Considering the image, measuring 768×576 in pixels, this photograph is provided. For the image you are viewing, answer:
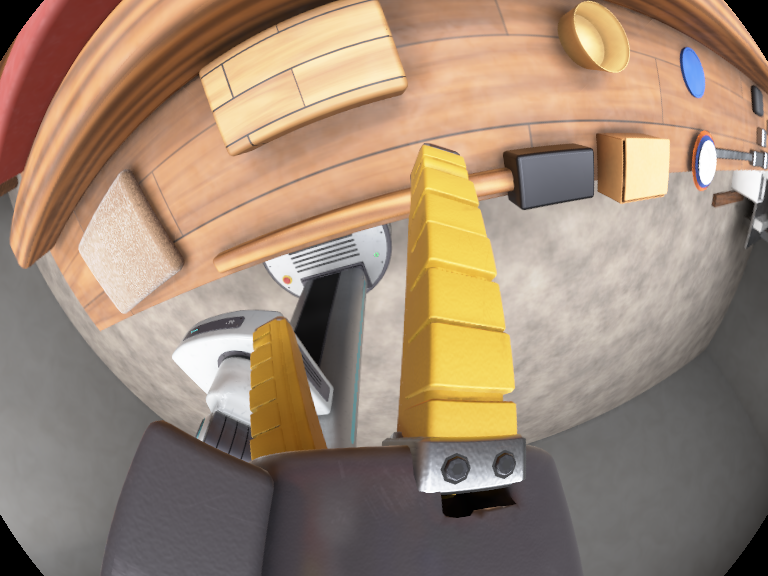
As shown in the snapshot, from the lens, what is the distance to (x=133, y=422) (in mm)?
2300

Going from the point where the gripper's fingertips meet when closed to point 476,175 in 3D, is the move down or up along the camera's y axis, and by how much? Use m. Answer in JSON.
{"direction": "up", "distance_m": 0.149}

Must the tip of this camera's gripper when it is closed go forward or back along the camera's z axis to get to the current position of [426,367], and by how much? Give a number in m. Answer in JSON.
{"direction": "back", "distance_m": 0.099}

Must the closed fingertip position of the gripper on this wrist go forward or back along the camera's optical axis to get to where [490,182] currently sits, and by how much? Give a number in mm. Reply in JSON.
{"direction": "forward", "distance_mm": 164}

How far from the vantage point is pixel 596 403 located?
2.54 m

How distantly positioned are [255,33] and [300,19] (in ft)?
0.24

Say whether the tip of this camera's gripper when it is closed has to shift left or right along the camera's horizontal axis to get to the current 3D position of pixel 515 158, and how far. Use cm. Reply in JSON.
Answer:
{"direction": "right", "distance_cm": 15.6}

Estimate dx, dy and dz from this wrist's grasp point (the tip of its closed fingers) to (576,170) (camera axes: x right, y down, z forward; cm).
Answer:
(25.1, -16.1, 12.6)

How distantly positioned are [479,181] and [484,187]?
0.01 m

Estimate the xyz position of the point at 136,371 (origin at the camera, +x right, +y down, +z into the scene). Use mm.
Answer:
(-2949, 995, 2122)

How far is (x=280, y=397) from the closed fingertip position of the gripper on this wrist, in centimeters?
7.4

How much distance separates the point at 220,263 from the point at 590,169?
56.1cm

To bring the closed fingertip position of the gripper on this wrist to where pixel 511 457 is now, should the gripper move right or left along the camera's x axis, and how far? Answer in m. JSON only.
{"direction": "right", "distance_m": 0.017}

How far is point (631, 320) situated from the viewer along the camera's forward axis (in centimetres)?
168.4

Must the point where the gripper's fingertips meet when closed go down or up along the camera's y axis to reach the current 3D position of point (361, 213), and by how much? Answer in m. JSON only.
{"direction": "up", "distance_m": 0.100}

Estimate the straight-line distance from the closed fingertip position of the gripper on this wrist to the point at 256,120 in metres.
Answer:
0.25

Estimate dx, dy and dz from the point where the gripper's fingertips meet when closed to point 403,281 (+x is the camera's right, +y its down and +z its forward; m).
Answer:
(0.102, -0.040, 1.300)

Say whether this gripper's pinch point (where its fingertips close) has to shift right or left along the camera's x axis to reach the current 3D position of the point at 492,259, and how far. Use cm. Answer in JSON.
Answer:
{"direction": "right", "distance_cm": 2.2}

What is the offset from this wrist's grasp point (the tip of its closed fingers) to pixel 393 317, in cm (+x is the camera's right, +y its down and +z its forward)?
(5.3, 16.9, 144.3)

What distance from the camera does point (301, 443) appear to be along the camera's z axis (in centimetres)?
7.7
